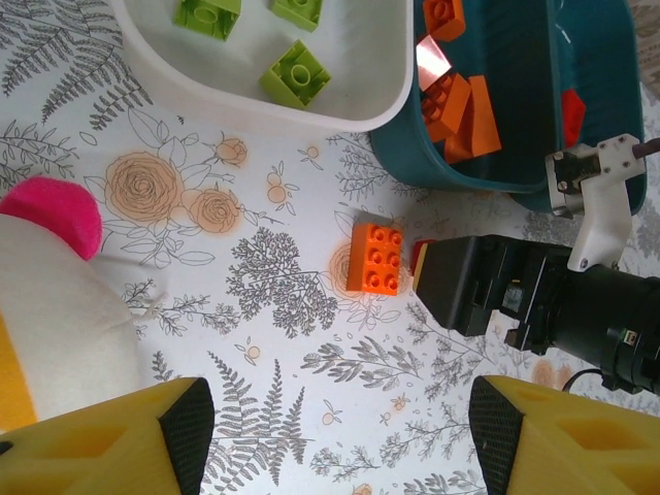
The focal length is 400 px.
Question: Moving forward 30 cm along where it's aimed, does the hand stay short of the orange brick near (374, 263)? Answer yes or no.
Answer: No

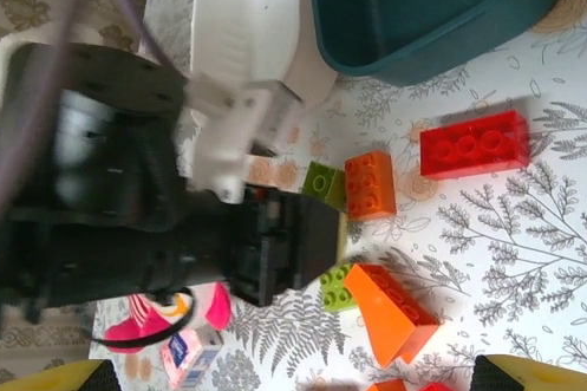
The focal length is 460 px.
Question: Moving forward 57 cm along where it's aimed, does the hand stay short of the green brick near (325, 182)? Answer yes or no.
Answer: No

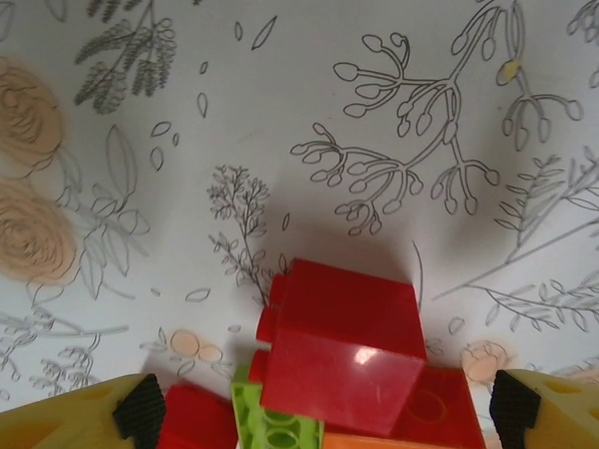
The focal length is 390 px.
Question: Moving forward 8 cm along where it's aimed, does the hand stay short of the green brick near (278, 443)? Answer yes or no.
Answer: No

